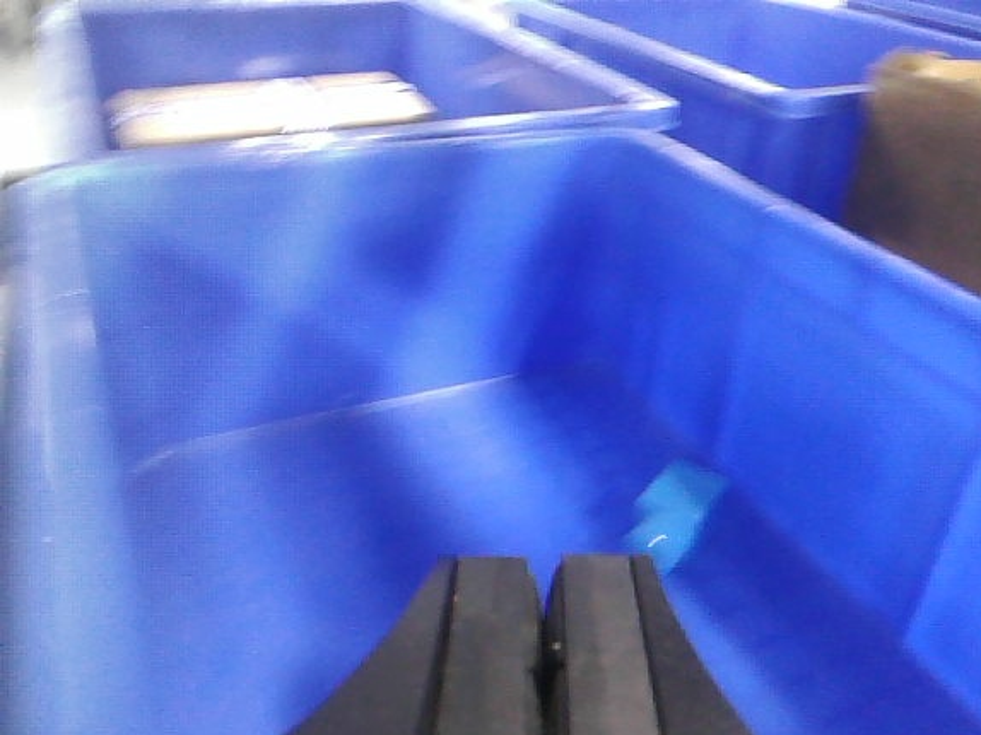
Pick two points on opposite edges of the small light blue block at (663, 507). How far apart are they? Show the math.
Physical span: about 3.6 cm
Endpoints: (641, 494), (703, 531)
Span in pixels = sqrt((703 - 641)^2 + (531 - 494)^2) = 72 px
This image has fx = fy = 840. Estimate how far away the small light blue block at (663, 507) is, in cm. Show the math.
Depth = focal length * physical span / span in pixels = 840 * 3.6 / 72 = 42.0 cm
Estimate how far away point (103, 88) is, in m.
0.766
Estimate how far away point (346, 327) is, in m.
0.472
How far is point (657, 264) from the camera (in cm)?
48.7
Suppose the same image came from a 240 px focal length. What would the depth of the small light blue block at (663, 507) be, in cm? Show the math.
Depth = focal length * physical span / span in pixels = 240 * 3.6 / 72 = 12.0 cm
